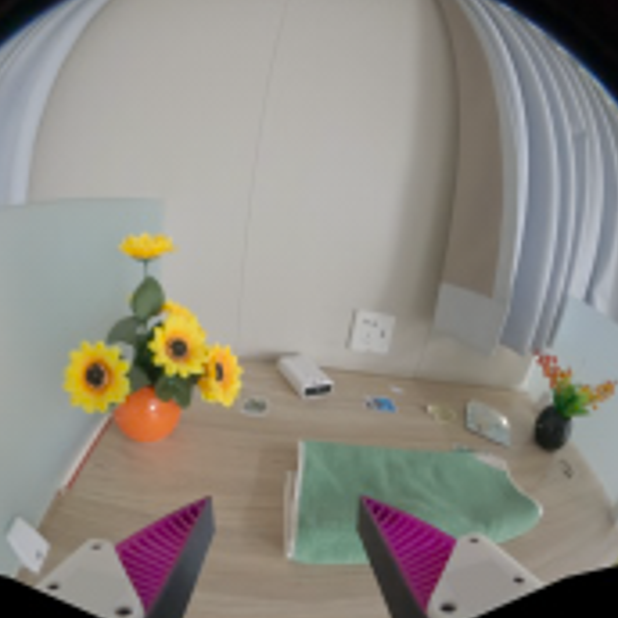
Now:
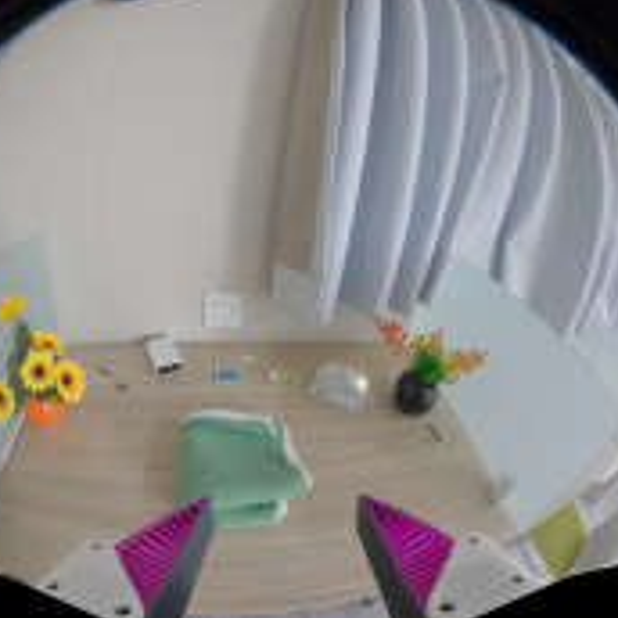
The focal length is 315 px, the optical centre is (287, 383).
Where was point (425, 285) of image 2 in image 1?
[554, 326]
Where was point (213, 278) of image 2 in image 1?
[369, 294]
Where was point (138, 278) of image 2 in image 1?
[282, 280]
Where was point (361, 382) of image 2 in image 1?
[503, 421]
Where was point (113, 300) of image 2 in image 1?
[243, 301]
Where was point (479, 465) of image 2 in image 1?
[600, 493]
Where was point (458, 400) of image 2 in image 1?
[579, 437]
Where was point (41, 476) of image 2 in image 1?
[139, 511]
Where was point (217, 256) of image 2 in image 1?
[377, 270]
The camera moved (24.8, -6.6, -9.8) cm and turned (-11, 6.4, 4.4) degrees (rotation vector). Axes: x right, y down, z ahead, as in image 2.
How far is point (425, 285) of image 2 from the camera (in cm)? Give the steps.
In image 1: (554, 326)
Lens distortion: too large to triangulate
Estimated depth ≈ 68.9 cm
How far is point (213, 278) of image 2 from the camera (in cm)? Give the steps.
In image 1: (369, 294)
Lens distortion: too large to triangulate
Estimated depth ≈ 67.1 cm
